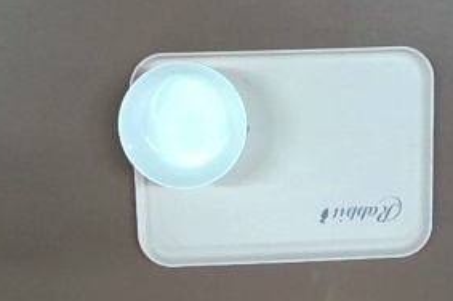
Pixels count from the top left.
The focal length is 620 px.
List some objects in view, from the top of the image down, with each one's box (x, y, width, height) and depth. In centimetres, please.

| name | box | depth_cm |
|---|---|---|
| white rectangular tray | [131, 46, 303, 220] | 64.2 |
| light blue bowl | [118, 61, 129, 128] | 61.2 |

